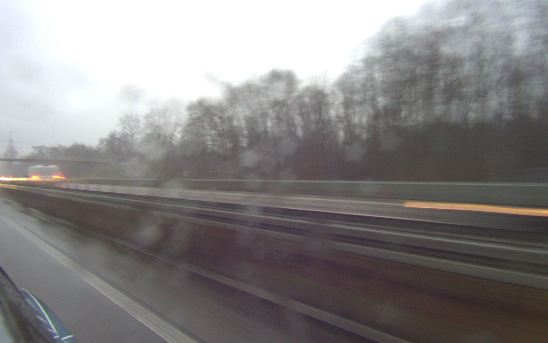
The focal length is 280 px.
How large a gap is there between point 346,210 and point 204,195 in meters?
2.92

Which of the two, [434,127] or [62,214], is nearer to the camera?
[62,214]

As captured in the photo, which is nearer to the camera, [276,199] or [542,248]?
[542,248]

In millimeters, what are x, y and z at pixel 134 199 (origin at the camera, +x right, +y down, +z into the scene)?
(-3666, 774, 7694)

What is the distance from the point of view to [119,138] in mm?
3555

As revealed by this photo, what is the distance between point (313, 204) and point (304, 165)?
56 centimetres

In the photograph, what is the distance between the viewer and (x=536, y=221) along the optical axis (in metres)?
2.57

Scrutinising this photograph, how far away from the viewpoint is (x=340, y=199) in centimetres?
370

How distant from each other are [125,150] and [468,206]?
433 cm

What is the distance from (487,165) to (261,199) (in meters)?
2.93

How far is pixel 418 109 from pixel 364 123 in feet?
23.0

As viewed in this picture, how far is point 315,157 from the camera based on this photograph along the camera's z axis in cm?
352

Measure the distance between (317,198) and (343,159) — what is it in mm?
623

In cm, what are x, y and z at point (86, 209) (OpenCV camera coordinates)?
(-712, 148, 1105)

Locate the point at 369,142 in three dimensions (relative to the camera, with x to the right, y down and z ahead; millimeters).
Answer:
(13098, -3577, 37292)

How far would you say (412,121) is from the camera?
122 feet

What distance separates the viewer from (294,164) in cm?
414

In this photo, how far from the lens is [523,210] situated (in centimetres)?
263

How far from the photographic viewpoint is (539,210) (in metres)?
2.50

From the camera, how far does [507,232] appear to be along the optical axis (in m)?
3.04

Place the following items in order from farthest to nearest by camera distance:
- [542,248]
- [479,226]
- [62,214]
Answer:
[62,214]
[479,226]
[542,248]

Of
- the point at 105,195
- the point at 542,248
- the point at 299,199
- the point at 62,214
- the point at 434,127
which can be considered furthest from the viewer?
the point at 434,127

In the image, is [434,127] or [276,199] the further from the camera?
[434,127]
